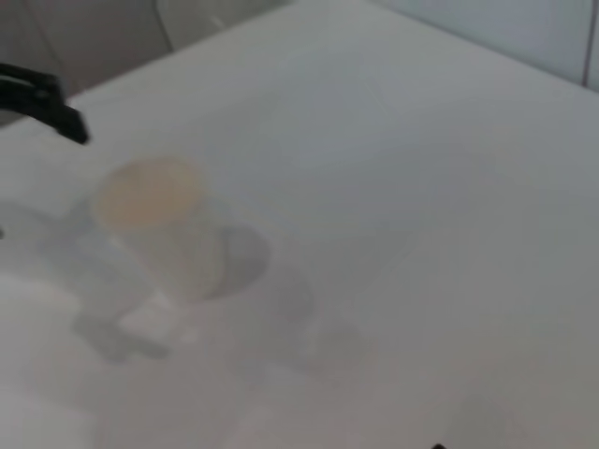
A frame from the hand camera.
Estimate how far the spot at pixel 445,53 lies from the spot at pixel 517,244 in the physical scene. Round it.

approx. 27 centimeters

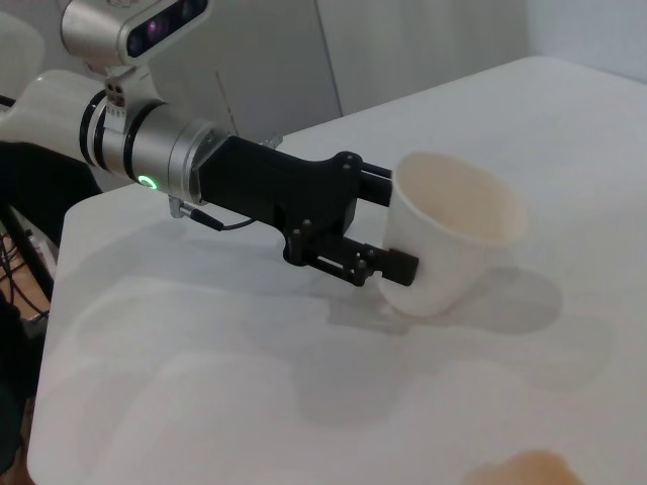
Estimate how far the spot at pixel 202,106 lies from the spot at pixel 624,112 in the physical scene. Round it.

approx. 163 centimeters

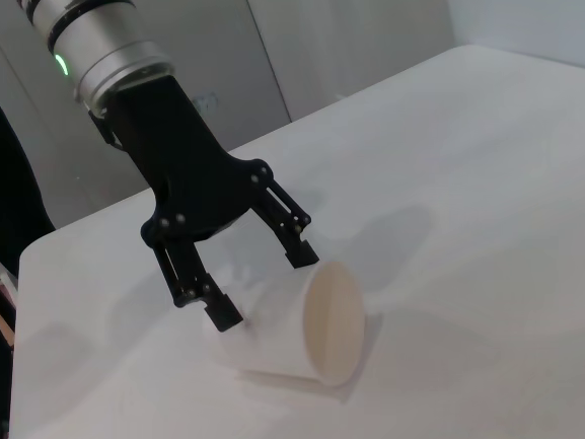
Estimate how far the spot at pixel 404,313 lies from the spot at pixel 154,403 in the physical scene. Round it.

approx. 17 centimeters

